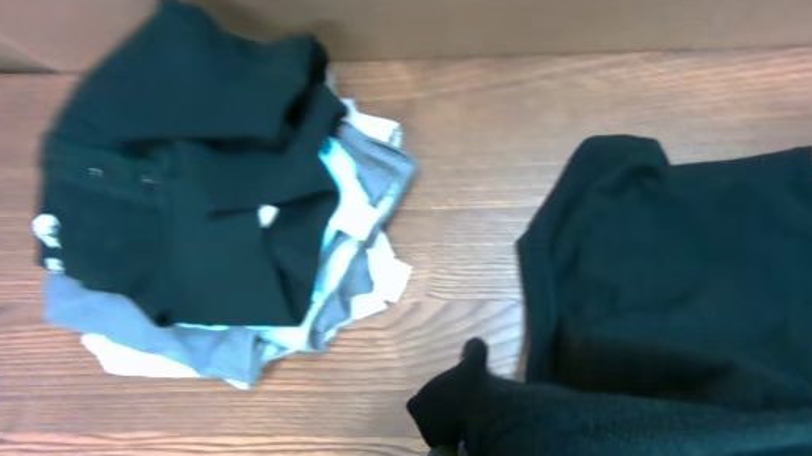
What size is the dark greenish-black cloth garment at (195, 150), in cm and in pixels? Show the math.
True span ≈ 20.4 cm
Endpoints: (150, 317), (228, 33)
Span in pixels = √((228 − 150)² + (317 − 33)²) = 295 px
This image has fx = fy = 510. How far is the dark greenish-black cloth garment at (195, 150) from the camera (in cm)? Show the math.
Depth = focal length × true span ÷ span in pixels = 510 × 20.4 ÷ 295 = 35.3 cm
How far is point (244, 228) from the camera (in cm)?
34.4
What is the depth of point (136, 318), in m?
0.402
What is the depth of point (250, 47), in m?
0.358
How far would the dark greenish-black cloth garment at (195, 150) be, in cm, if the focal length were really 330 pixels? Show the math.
Depth = focal length × true span ÷ span in pixels = 330 × 20.4 ÷ 295 = 22.8 cm
